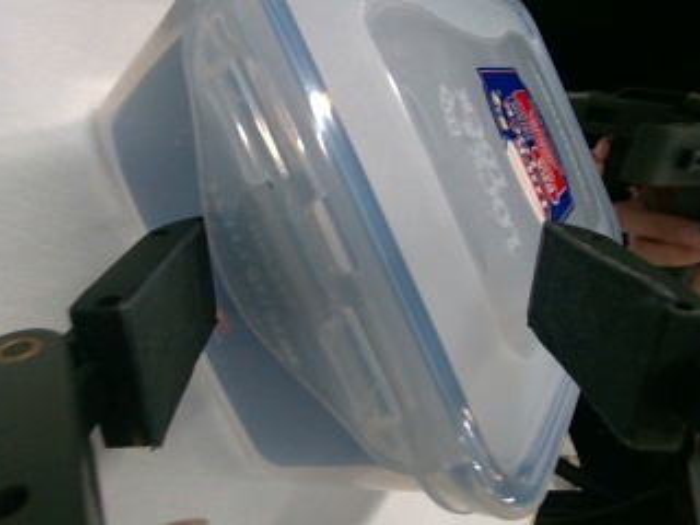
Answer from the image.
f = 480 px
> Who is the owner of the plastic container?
The photo does not indicate who owns the container.
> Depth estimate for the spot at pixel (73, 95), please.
4.7in.
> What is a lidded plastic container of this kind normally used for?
Storing food.
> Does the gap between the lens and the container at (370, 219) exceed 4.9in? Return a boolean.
False
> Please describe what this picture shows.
A translucent plastic container with a clear lid and a blue and red label is positioned between two black gripper jaws above a white surface, with part of a person's hand visible in the background.
